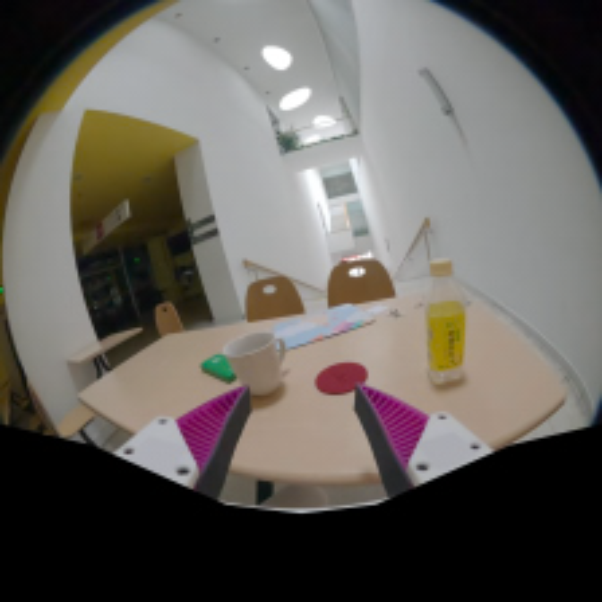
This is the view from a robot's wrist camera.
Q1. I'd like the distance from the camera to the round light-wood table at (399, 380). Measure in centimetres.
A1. 32.6

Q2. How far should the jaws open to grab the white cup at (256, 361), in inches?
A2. 3.3

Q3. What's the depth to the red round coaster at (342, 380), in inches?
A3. 14.6

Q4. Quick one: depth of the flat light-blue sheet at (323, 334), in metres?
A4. 0.578

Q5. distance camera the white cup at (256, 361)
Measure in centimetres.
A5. 35.6

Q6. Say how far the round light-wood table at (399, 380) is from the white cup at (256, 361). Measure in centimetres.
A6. 22.4

